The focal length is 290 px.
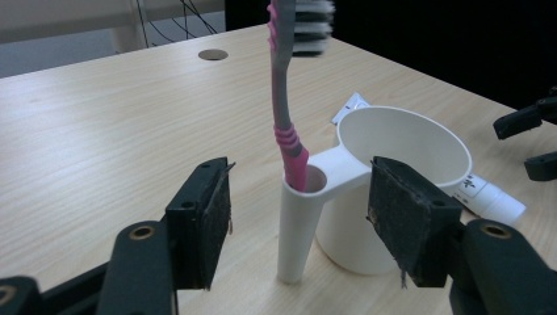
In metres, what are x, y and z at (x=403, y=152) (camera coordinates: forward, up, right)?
(0.198, 0.003, 0.087)

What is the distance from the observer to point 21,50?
1.586m

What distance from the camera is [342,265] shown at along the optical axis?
0.671 ft

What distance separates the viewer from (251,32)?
1.908 ft

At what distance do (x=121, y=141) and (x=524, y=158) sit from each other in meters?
0.456

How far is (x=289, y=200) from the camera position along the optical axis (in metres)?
0.135

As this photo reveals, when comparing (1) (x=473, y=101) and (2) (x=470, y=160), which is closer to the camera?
(2) (x=470, y=160)

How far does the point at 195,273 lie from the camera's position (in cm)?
7.4

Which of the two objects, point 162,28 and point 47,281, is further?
point 162,28

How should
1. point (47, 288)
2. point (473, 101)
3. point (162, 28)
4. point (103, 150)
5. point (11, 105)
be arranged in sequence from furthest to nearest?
point (162, 28) → point (473, 101) → point (11, 105) → point (103, 150) → point (47, 288)

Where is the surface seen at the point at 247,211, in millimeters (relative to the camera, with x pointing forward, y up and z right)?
(239, -45, -26)

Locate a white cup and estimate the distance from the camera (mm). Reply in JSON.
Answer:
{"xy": [401, 141], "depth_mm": 197}

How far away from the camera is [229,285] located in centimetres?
19.2

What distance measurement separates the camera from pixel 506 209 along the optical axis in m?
0.233

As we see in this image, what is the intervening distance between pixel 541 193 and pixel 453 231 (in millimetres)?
317

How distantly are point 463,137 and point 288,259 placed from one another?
0.304 m

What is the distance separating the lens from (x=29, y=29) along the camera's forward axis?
3.686 feet

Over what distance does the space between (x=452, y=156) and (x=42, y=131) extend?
1.211 ft
